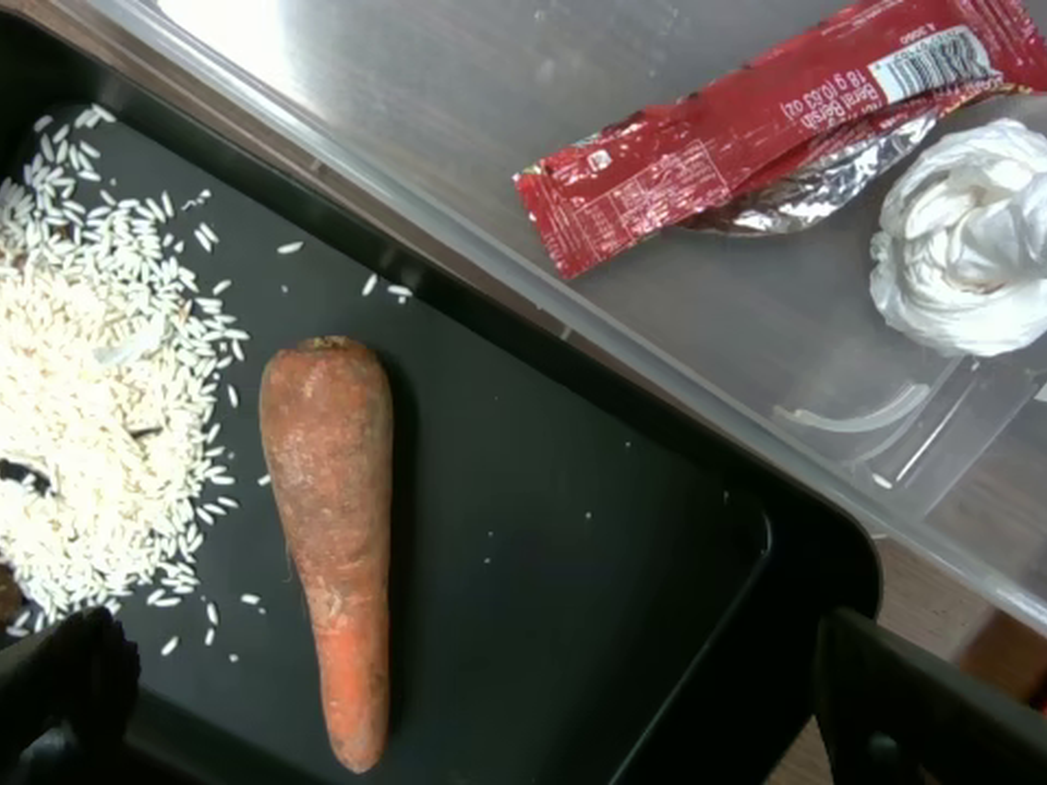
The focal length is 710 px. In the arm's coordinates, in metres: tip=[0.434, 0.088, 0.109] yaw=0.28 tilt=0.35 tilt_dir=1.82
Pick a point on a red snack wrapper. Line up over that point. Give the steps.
Red snack wrapper: pixel (904, 57)
Spot straight below the gripper: (464, 469)
Gap right in the picture ≈ 0.106 m
Gap up in the picture ≈ 0.109 m
Picture right, in the arm's axes = (cos(yaw), sin(yaw)) = (cos(0.28), sin(0.28)) = (0.961, 0.276)
Picture up, in the arm's axes = (-sin(yaw), cos(yaw)) = (-0.276, 0.961)
Move = gap right × picture right + gap up × picture up = 0.106 × (0.961, 0.276) + 0.109 × (-0.276, 0.961) = (0.072, 0.134) m
New position = tip + move = (0.434, 0.088) + (0.072, 0.134) = (0.506, 0.222) m
Length of the move = √(0.072² + 0.134²) = 0.152 m
Lined up before moving (within 0.02 m)? 0.152 ≥ 0.02, so no
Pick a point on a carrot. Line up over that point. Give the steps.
Carrot: pixel (323, 404)
Spot straight below the gripper: (464, 469)
Gap right in the picture ≈ -0.034 m
Gap up in the picture ≈ 0.022 m
Picture right, in the arm's axes = (cos(yaw), sin(yaw)) = (cos(0.28), sin(0.28)) = (0.961, 0.276)
Picture up, in the arm's axes = (-sin(yaw), cos(yaw)) = (-0.276, 0.961)
Move = gap right × picture right + gap up × picture up = -0.034 × (0.961, 0.276) + 0.022 × (-0.276, 0.961) = (-0.039, 0.012) m
New position = tip + move = (0.434, 0.088) + (-0.039, 0.012) = (0.395, 0.100) m
Length of the move = √((-0.039)² + 0.012²) = 0.041 m
Lined up before moving (within 0.02 m)? 0.041 ≥ 0.02, so no
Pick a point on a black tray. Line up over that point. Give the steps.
Black tray: pixel (624, 574)
Spot straight below the gripper: (464, 469)
Gap right in the picture ≈ 0.049 m
Gap up in the picture ≈ -0.033 m
Picture right, in the arm's axes = (cos(yaw), sin(yaw)) = (cos(0.28), sin(0.28)) = (0.961, 0.276)
Picture up, in the arm's axes = (-sin(yaw), cos(yaw)) = (-0.276, 0.961)
Move = gap right × picture right + gap up × picture up = 0.049 × (0.961, 0.276) + (-0.033) × (-0.276, 0.961) = (0.056, -0.018) m
New position = tip + move = (0.434, 0.088) + (0.056, -0.018) = (0.490, 0.070) m
Length of the move = √(0.056² + (-0.018)²) = 0.059 m
Lined up before moving (within 0.02 m)? 0.059 ≥ 0.02, so no
